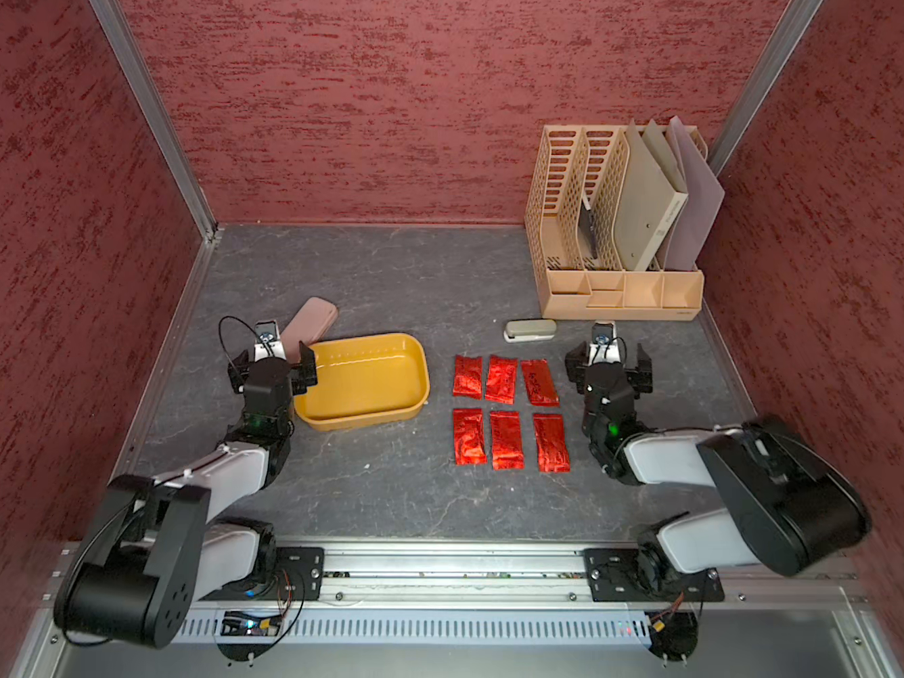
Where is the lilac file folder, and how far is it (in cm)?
(688, 243), 102.8 cm
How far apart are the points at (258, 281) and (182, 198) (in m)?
0.278
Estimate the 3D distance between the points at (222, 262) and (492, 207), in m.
0.672
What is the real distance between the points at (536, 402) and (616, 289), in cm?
32.4
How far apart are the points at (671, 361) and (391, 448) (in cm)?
59.6
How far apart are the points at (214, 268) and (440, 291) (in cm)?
53.8
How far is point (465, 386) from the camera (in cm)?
94.3
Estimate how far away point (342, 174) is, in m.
1.157
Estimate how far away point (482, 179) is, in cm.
116.9
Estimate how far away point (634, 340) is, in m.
1.044
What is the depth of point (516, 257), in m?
1.180
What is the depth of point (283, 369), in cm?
70.8
